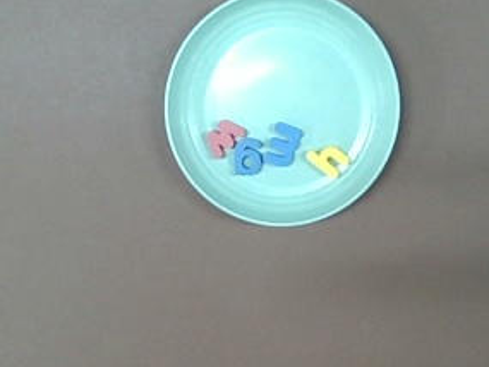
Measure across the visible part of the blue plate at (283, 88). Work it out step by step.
True size ~ 19.8 cm
Opposite edges: (165, 107), (398, 107)
Size in pixels = 398 - 165 = 233 px
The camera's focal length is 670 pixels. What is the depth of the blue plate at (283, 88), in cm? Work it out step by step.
Depth = focal length * true size / size in pixels = 670 * 19.8 / 233 = 56.9 cm
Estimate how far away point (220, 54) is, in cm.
57.4
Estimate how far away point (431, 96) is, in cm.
57.6
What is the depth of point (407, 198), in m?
0.597
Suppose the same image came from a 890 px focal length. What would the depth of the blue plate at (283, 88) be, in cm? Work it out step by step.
Depth = focal length * true size / size in pixels = 890 * 19.8 / 233 = 75.6 cm
